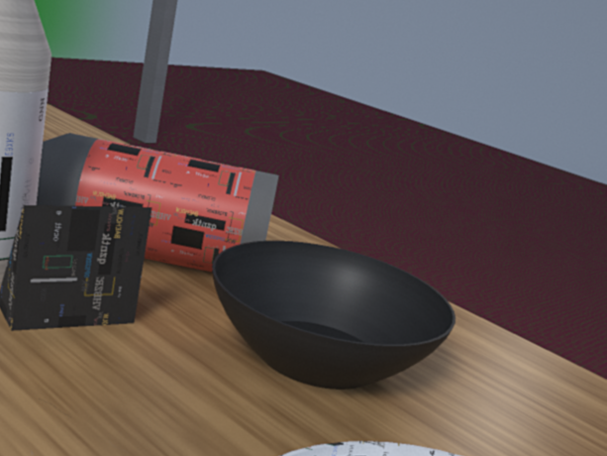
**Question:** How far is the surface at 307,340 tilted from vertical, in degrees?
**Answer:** 16 deg.

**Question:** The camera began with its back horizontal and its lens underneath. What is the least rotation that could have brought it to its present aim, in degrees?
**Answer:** 73 deg.

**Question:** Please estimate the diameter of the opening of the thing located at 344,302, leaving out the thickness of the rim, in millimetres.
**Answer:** 128 mm.

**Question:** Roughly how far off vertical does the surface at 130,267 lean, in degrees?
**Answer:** 0 deg.

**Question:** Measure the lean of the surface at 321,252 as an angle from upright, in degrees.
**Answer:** 15 deg.

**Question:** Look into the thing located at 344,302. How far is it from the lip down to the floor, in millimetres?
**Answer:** 39 mm.

